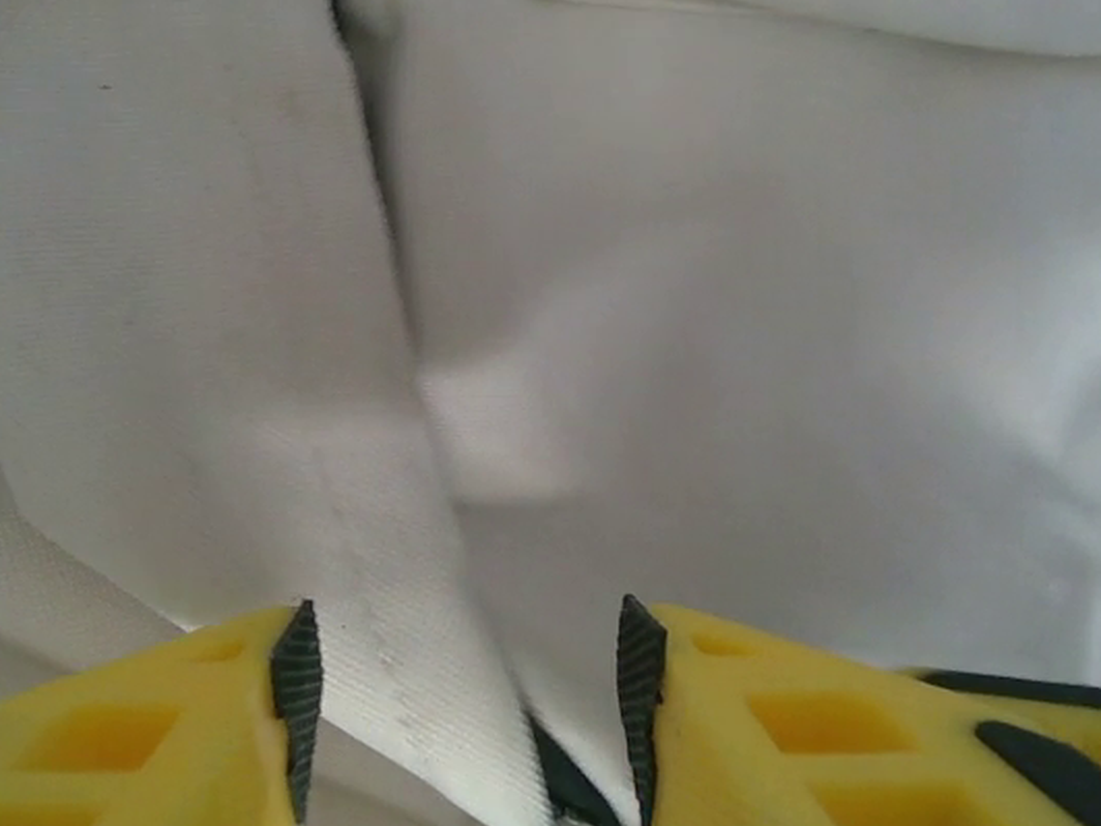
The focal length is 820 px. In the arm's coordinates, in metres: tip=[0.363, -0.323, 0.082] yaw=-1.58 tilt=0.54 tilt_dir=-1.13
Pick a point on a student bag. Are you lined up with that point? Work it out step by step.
Student bag: pixel (723, 261)
Spot straight below the gripper: (350, 520)
Error right in the picture ≈ 0.082 m
Error up in the picture ≈ 0.034 m
Picture right, in the arm's axes = (cos(yaw), sin(yaw)) = (cos(-1.58), sin(-1.58)) = (-0.009, -1.000)
Picture up, in the arm's axes = (-sin(yaw), cos(yaw)) = (1.000, -0.009)
Move = error right × picture right + error up × picture up = 0.082 × (-0.009, -1.000) + 0.034 × (1.000, -0.009) = (0.033, -0.082) m
Goal = tip + move = (0.363, -0.323) + (0.033, -0.082) = (0.396, -0.405) m
Distance to move = √(0.033² + (-0.082)²) = 0.088 m
Lined up (within 0.02 m)? 0.088 ≥ 0.02, so no
